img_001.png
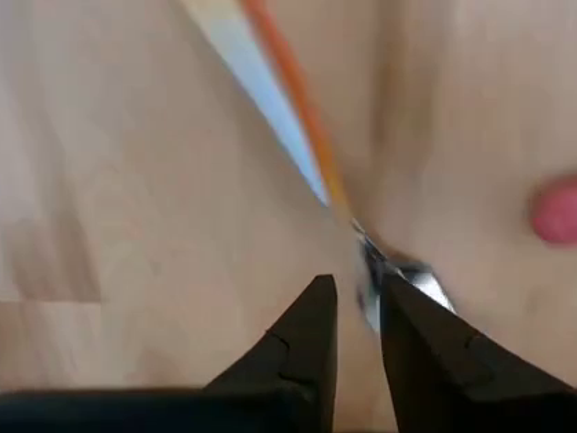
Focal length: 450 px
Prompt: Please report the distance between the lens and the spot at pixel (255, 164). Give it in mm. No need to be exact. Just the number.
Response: 121

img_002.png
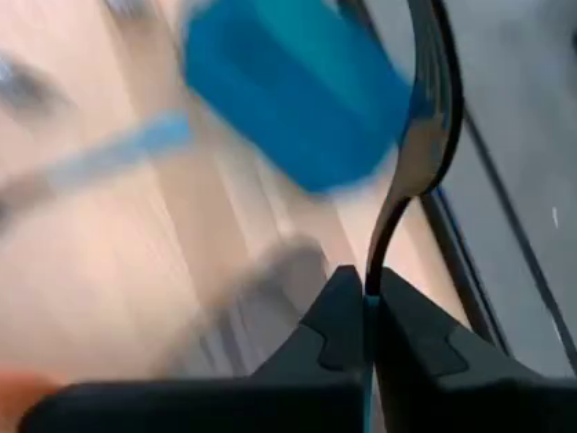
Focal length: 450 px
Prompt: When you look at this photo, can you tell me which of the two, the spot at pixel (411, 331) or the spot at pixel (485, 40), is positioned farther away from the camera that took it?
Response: spot at pixel (485, 40)

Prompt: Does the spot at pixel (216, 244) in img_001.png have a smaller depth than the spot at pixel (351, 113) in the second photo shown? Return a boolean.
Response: true

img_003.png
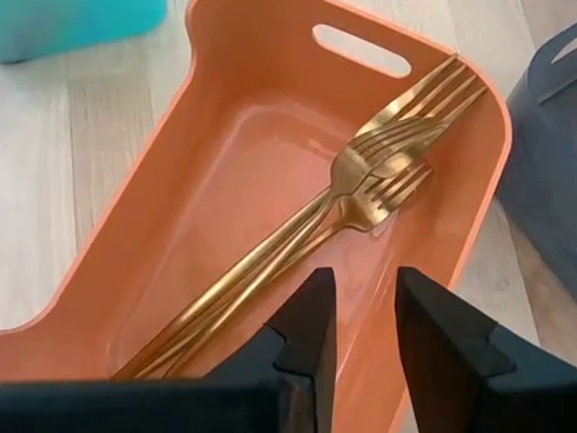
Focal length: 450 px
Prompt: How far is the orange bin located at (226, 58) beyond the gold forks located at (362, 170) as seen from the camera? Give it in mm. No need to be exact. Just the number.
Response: 34

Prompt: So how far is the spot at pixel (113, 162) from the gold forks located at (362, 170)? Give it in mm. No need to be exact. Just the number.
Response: 146

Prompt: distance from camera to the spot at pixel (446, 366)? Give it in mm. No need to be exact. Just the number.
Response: 73

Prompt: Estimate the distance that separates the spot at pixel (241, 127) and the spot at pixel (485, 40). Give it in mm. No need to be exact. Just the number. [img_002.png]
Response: 2035

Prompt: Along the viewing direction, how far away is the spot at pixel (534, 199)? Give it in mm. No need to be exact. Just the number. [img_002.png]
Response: 1856

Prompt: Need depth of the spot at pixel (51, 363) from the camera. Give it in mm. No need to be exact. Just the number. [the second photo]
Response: 284

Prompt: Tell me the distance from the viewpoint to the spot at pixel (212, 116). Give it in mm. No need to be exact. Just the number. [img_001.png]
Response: 115

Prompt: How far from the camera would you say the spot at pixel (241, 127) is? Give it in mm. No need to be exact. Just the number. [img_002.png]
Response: 372

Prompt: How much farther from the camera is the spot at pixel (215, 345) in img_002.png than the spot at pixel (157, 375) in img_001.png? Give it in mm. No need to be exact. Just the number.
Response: 156

